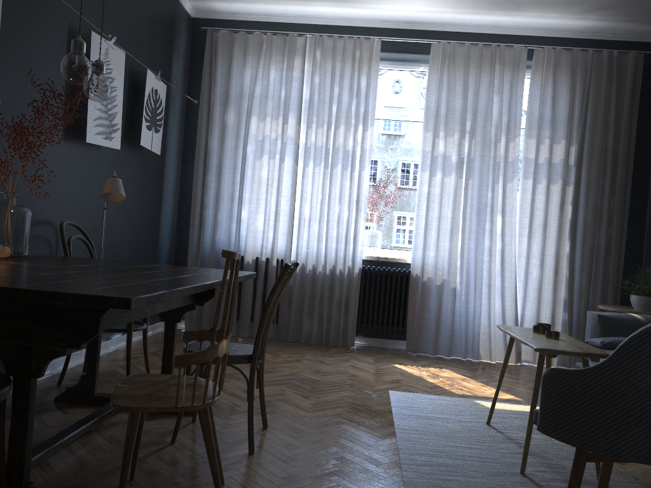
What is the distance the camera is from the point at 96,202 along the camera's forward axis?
378 centimetres

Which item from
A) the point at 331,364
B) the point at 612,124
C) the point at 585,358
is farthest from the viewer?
the point at 612,124

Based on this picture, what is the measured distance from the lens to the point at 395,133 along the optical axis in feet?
17.8

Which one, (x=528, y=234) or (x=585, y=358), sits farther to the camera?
(x=528, y=234)

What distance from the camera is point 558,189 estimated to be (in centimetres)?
493

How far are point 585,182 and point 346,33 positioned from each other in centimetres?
253

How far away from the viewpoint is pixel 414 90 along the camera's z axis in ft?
17.7

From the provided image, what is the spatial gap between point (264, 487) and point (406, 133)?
13.2ft

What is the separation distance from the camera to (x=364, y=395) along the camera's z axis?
3.45 meters

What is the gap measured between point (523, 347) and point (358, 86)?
274 cm

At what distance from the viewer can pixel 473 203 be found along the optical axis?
4.98 meters

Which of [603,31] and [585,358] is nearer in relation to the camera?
[585,358]

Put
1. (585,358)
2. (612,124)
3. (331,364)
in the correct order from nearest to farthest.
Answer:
(585,358) → (331,364) → (612,124)

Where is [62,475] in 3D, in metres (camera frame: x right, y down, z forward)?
(-0.94, 0.79, 2.01)

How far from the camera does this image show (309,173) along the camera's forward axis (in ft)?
16.7

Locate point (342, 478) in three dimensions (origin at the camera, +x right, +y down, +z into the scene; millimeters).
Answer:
(68, 874, 2180)

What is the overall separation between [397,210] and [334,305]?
1.14m

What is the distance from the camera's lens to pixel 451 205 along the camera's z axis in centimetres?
500

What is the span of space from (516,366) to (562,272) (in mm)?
915

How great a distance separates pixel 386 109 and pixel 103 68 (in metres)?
3.42

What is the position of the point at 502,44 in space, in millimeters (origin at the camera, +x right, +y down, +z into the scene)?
(1553, -1832, 4943)

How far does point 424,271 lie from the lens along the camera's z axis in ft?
16.3

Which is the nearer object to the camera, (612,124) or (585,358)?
(585,358)
